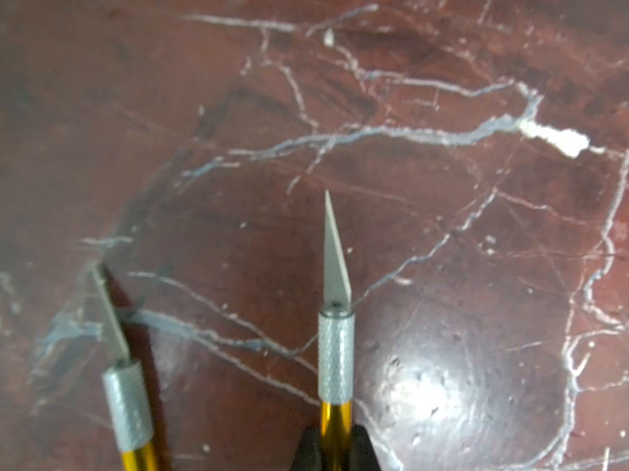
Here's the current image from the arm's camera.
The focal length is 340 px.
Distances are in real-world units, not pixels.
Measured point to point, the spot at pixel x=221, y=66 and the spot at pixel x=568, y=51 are 8.8 centimeters apart.
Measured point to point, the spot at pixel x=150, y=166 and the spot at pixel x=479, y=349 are 9.9 centimeters apart.
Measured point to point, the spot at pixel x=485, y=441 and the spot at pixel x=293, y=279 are 7.7 centimeters apart.
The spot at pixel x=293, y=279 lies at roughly 8.9 centimeters from the camera.
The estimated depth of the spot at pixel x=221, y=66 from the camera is 8.1 centimeters.
